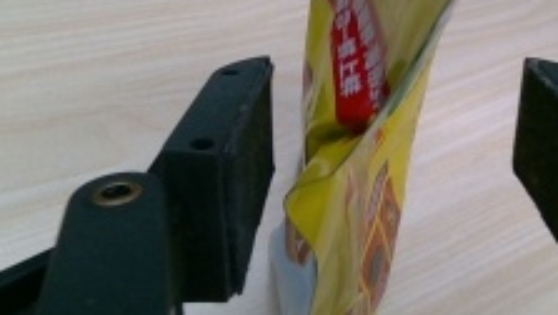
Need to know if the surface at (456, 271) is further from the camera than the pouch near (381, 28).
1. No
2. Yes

2

